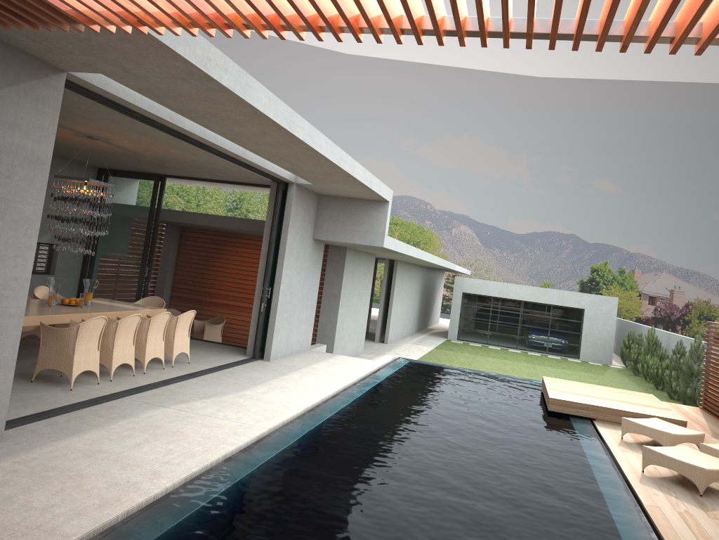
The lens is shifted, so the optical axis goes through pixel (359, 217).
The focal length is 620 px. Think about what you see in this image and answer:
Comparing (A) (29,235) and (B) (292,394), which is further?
(B) (292,394)

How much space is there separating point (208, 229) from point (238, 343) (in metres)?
3.07

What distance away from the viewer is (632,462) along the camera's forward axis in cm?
745

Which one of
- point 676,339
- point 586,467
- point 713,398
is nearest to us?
point 586,467

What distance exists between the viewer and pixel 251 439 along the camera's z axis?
6.32 metres

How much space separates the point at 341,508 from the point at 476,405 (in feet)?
17.3

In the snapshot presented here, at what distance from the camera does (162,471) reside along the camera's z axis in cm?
512

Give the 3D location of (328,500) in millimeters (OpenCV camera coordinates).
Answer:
(-245, 2270, 4982)

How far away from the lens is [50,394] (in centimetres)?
690

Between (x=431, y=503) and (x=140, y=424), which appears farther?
(x=140, y=424)

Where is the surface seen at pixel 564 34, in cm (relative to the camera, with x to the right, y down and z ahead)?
(100, -89, 301)

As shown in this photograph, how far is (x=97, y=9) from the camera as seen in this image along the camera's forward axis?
3441 mm

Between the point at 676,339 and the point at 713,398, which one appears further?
the point at 676,339

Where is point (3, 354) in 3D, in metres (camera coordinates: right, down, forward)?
(-3.01, 1.15, 5.25)

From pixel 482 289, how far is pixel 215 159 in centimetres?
1937

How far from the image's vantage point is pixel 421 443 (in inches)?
278

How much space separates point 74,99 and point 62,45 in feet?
6.83

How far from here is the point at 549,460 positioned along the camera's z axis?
7.04 metres

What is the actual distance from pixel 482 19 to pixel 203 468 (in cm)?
438

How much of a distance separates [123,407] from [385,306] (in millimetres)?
16224

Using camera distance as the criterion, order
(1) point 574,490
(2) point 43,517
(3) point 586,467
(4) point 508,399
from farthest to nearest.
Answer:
(4) point 508,399 > (3) point 586,467 > (1) point 574,490 > (2) point 43,517

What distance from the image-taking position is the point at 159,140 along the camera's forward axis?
870cm

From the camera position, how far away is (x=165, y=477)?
500cm
